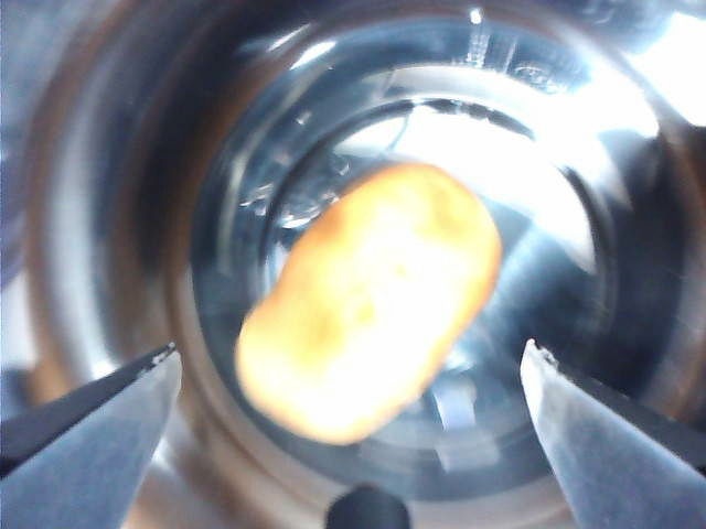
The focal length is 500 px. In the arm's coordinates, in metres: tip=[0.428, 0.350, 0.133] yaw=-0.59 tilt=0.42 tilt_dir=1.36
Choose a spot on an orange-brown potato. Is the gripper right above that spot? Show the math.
Orange-brown potato: pixel (370, 299)
Going straight down, the gripper lands at: (367, 379)
Error right in the image ≈ 0.000 m
Error up in the image ≈ 0.020 m
Image right, in the arm's axes = (cos(yaw), sin(yaw)) = (cos(-0.59), sin(-0.59)) = (0.831, -0.556)
Image up, in the arm's axes = (-sin(yaw), cos(yaw)) = (0.556, 0.831)
Move = error right * image right + error up * image up = 0.000 * (0.831, -0.556) + 0.020 * (0.556, 0.831) = (0.011, 0.017) m
Goal = tip + move = (0.428, 0.350) + (0.011, 0.017) = (0.439, 0.367) m
Length of the move = sqrt(0.011^2 + 0.017^2) = 0.02025 m
Lined up (within 0.02 m)? 0.02025 >= 0.02, so no
